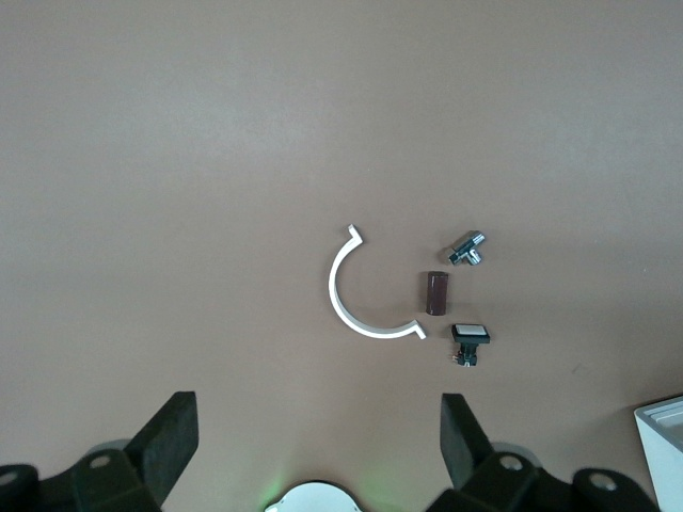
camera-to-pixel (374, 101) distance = 22.6 inches
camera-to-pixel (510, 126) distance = 22.4 inches
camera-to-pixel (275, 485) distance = 28.0 inches
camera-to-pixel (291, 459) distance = 27.5 inches
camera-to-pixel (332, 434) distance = 26.9 inches
